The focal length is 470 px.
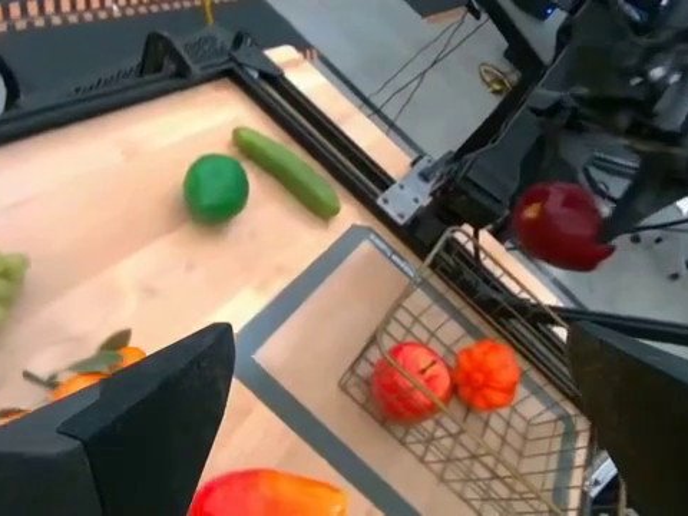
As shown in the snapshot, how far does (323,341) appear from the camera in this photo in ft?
1.651

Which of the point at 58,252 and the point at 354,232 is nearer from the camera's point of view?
the point at 58,252

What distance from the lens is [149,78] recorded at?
0.566m

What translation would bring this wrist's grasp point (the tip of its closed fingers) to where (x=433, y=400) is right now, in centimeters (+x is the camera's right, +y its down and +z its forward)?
(6.9, 11.1, 31.2)

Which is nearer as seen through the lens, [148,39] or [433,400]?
[433,400]

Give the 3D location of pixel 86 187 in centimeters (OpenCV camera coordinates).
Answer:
(-25.5, -7.0, 46.6)

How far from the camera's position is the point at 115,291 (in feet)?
1.387

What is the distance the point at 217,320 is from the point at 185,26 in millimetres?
1986

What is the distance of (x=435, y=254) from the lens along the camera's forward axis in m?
0.650

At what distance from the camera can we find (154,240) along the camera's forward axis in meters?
0.470

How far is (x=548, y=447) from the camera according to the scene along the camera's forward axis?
578mm

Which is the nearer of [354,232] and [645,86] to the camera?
[645,86]

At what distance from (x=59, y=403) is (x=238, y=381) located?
0.381 m

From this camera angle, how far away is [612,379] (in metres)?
0.087

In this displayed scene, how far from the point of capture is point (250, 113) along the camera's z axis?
2.130 ft

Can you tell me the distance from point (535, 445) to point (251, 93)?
605mm

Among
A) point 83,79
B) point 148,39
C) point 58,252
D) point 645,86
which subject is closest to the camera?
point 645,86

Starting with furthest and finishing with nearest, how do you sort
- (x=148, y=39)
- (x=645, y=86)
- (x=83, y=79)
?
(x=83, y=79) → (x=148, y=39) → (x=645, y=86)

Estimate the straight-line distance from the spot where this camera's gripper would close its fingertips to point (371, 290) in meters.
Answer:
0.472

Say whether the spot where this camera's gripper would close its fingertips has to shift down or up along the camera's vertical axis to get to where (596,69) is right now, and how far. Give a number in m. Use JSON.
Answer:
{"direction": "up", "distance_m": 0.151}

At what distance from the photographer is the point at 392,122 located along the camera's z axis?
98.67 inches

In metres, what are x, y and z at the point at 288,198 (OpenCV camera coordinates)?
(-0.070, -0.076, 0.597)

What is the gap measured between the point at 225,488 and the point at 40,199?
0.311m

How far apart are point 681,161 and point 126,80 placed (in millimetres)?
557

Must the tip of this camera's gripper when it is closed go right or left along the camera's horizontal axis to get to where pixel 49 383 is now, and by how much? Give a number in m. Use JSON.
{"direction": "left", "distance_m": 0.238}

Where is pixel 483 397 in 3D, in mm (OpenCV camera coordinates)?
(156, 156, 512)
